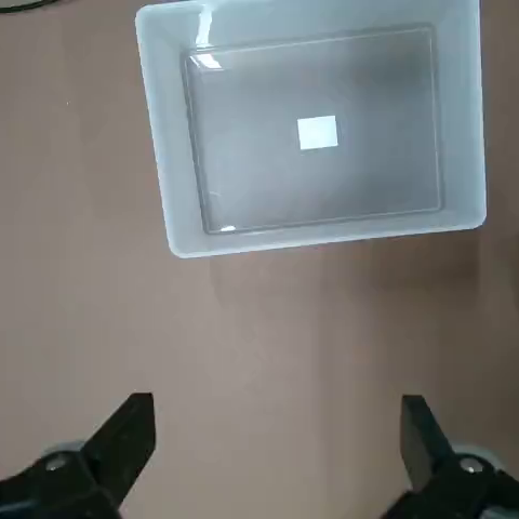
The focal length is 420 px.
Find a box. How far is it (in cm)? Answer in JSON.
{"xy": [311, 129], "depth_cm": 50.9}
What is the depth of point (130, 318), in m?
0.549
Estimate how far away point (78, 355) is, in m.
0.558
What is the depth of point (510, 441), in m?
0.568
